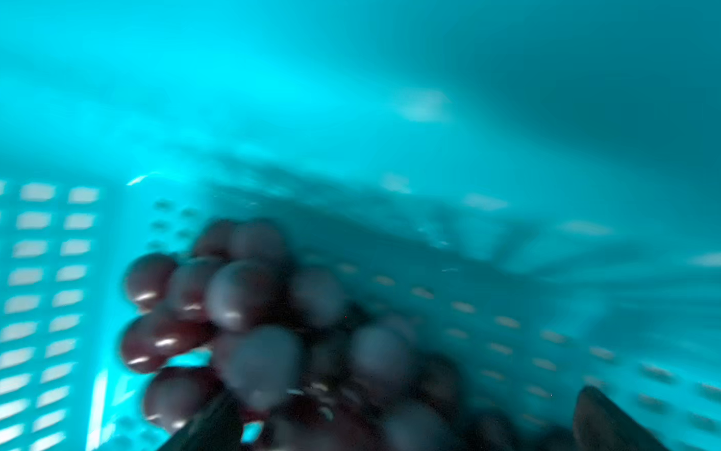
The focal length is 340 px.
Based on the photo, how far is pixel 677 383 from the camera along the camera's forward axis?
9.8cm

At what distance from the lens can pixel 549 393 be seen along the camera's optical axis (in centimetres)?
11.2

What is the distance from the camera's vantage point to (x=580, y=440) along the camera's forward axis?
0.09 m

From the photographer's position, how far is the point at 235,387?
0.10 metres

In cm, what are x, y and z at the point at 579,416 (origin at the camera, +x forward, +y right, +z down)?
(8.5, 5.6, 4.5)

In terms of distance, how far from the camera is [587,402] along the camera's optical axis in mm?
81

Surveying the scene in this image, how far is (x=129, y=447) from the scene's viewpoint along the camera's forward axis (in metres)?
0.18

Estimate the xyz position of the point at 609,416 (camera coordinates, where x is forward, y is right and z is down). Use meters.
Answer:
(0.074, 0.056, 0.040)

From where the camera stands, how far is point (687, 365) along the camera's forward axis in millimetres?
97

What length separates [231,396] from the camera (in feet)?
0.33

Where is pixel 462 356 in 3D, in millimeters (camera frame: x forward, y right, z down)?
(122, 37, 43)

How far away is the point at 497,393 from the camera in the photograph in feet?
0.39
